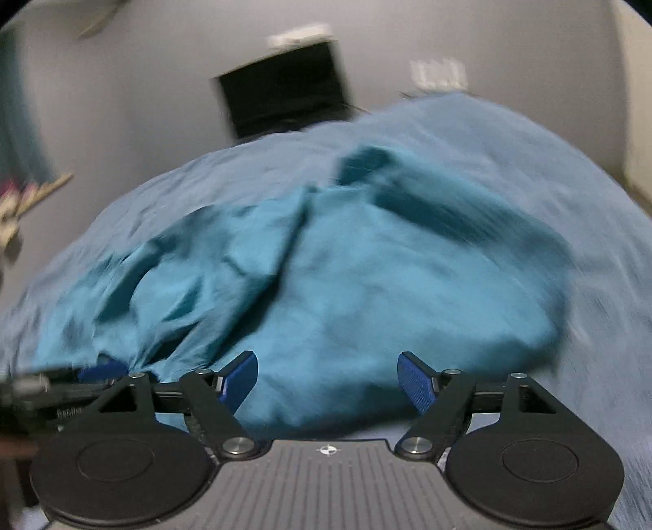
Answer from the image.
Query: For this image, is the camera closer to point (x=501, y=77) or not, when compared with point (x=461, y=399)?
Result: No
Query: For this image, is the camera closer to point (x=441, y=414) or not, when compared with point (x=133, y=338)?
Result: Yes
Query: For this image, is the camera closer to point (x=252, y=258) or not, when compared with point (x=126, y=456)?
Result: No
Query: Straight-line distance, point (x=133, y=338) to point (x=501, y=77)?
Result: 2395 mm
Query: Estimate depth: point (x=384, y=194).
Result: 321 mm
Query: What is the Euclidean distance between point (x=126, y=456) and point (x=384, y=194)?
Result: 323 mm
